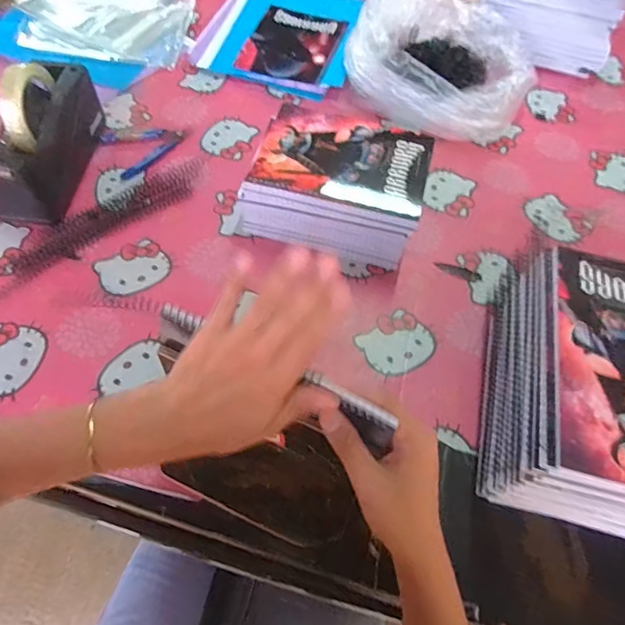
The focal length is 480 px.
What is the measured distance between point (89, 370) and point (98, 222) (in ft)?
0.663

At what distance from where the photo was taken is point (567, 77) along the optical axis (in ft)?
2.730

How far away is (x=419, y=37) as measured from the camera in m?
0.787

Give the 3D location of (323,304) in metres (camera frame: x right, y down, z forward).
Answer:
(0.008, -0.006, 0.327)

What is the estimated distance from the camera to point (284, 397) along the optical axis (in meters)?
0.337

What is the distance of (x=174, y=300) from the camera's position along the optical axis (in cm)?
54.8

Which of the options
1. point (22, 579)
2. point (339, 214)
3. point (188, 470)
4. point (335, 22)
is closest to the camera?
point (188, 470)

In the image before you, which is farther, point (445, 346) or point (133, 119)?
point (133, 119)

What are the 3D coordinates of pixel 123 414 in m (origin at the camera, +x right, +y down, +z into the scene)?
(-0.132, 0.072, 0.335)

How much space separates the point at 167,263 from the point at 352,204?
0.763 feet

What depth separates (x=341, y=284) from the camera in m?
0.328

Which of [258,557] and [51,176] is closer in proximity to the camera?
[258,557]

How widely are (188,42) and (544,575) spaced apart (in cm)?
88.9

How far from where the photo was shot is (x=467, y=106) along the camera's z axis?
65.2cm

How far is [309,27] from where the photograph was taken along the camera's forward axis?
0.833 meters

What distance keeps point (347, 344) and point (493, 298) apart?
0.608 feet

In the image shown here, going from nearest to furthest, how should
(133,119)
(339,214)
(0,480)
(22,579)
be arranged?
(0,480)
(339,214)
(133,119)
(22,579)

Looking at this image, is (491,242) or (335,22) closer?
(491,242)

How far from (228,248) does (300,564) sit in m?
0.357

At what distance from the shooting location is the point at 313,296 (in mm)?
323

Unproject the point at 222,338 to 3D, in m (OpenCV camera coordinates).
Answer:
(-0.064, 0.018, 0.338)

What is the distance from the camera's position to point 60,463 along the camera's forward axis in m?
0.320

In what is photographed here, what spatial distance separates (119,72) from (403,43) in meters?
0.459
